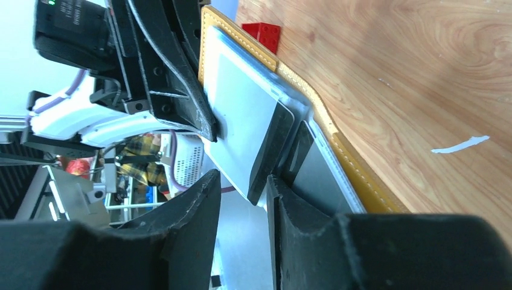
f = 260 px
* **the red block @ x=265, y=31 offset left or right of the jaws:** Right 1 in.
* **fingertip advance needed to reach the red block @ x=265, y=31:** 11 in.
